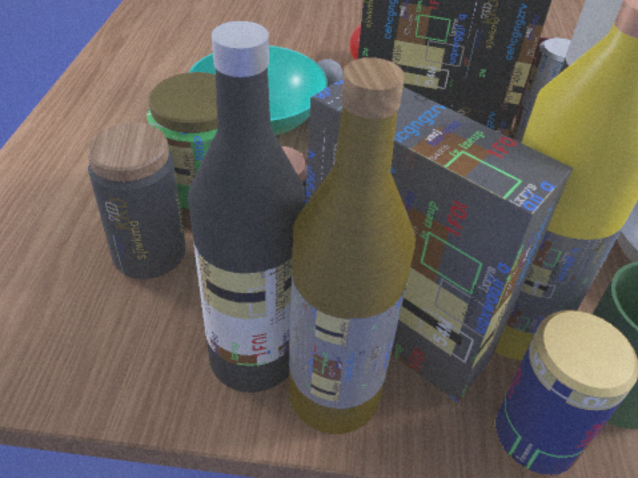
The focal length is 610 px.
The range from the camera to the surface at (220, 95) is 33.0 centimeters.
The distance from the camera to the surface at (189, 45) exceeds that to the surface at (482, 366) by 35.9 centimeters.
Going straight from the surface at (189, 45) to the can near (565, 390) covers 71.1 centimeters.
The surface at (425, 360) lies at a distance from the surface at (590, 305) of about 19.3 centimeters.
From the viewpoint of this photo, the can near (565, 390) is 39.3 centimeters away.
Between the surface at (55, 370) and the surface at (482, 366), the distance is 35.4 centimeters.
